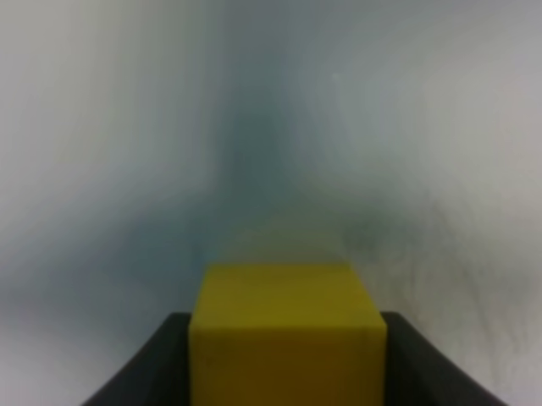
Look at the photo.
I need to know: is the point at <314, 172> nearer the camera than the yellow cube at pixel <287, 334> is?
no
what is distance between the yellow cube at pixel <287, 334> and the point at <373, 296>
Around 0.055 m, point to point.
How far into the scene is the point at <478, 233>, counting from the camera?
Roughly 0.156 m.
